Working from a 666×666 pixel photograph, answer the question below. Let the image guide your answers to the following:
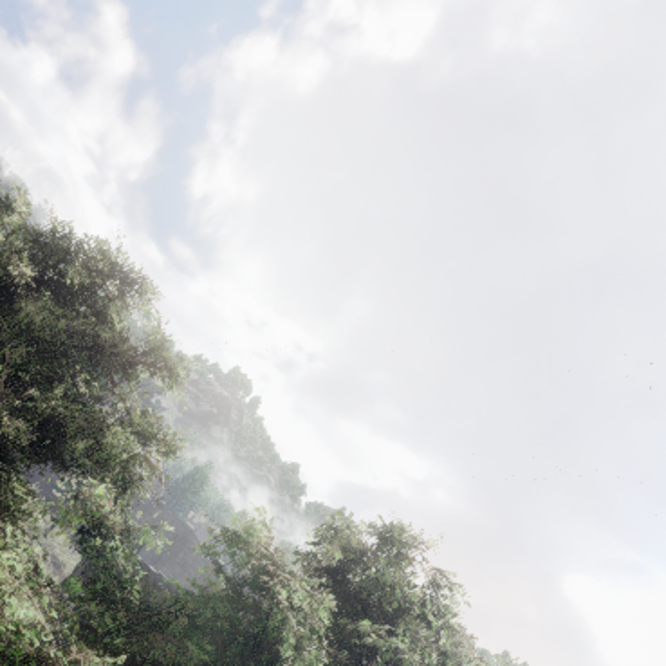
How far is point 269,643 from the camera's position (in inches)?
205

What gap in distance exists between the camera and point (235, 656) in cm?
481

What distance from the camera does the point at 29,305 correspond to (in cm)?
887

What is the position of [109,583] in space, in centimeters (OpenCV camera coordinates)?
(-188, 207, 476)

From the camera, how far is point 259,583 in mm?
5380

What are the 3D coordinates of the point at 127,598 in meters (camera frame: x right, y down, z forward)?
(-1.81, 2.28, 5.00)

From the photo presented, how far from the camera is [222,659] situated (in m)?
4.86

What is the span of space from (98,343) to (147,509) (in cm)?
3971

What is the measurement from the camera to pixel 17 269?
8.77 meters

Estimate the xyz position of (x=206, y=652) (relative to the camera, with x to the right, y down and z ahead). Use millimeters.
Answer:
(-1068, 2599, 4816)

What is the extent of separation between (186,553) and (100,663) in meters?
47.5

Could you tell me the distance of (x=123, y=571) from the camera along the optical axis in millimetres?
5053

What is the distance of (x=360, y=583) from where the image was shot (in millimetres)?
7754

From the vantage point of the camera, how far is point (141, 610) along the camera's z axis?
4835 mm
